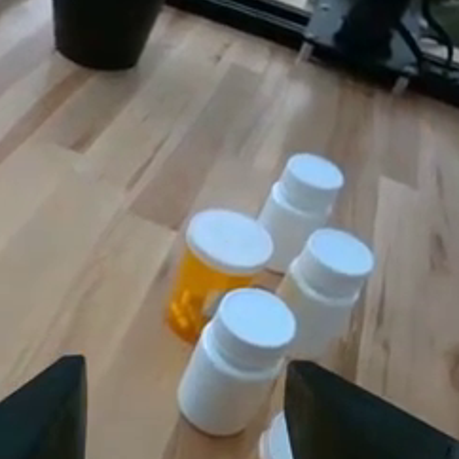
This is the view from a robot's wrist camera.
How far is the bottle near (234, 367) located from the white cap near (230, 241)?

It's about 7.3 centimetres.

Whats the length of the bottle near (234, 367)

Probably 7.7 centimetres.

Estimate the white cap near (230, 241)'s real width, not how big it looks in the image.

4.5 centimetres, roughly.

